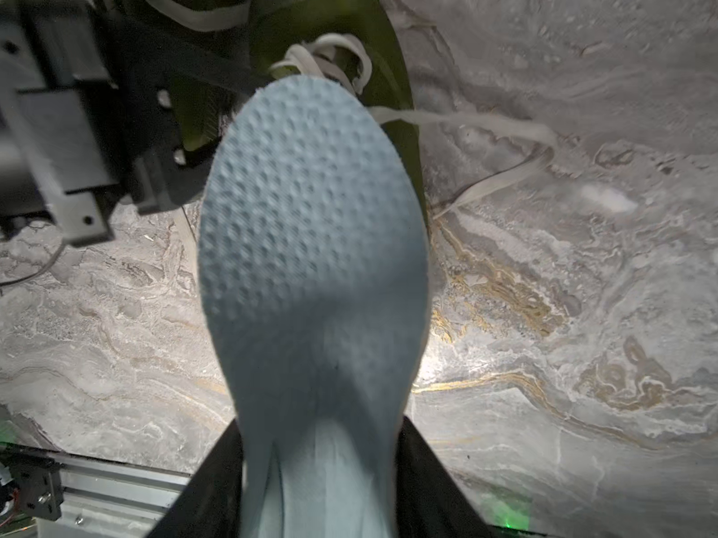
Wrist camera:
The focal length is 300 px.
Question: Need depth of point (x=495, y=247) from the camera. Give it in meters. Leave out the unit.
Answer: 0.240

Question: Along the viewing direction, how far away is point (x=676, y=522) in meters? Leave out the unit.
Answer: 0.249

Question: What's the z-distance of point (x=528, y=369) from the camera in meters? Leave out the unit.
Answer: 0.249

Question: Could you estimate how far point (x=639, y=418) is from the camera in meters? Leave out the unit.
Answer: 0.244

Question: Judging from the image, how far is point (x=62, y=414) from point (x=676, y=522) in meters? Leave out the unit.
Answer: 0.587

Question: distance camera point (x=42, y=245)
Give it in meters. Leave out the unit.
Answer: 0.296

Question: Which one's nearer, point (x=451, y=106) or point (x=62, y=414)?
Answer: point (x=451, y=106)

